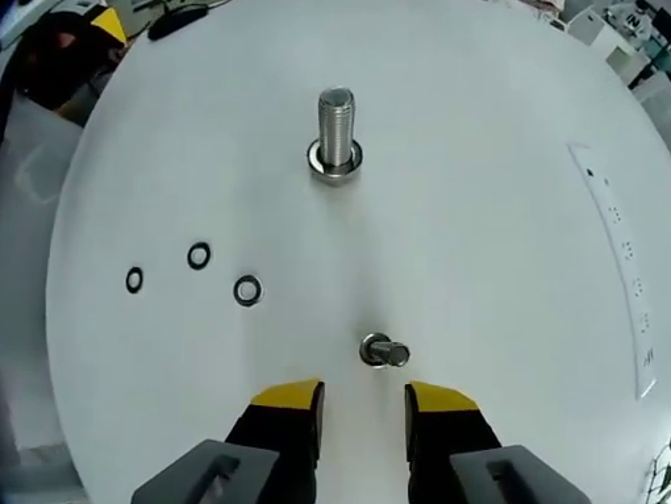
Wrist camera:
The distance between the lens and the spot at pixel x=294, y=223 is 174 mm.
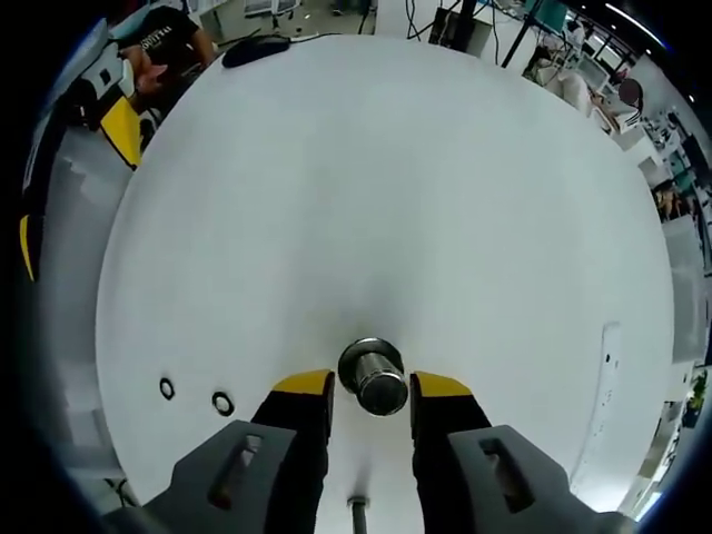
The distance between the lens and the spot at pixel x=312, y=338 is 139 mm.
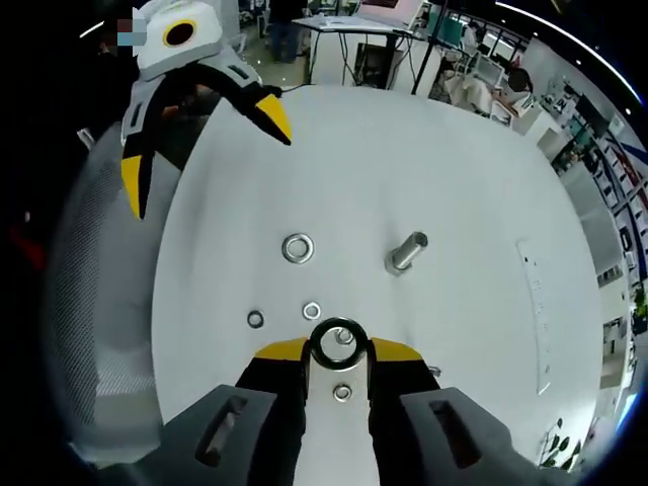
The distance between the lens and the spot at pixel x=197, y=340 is 186 mm.
